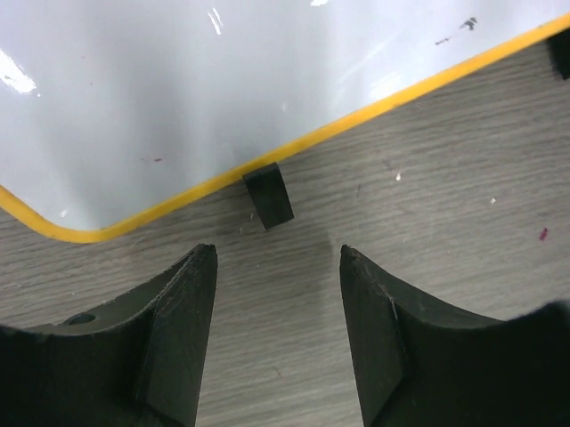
how much further back is point [386, 42] compared to point [411, 308]
(in cm) No need to be exact. 3 cm.
Is point [298, 377] more remote from the camera than point [419, 314]? Yes or no? Yes.
what depth is point [70, 145] at
(in cm) No need to be exact. 11 cm.
What is the depth value of point [344, 356] (cm)? No need to be exact. 17 cm.
Tell me how far into the scene point [337, 20] sits, measured from the camera. (in cm) No need to be exact. 11 cm.
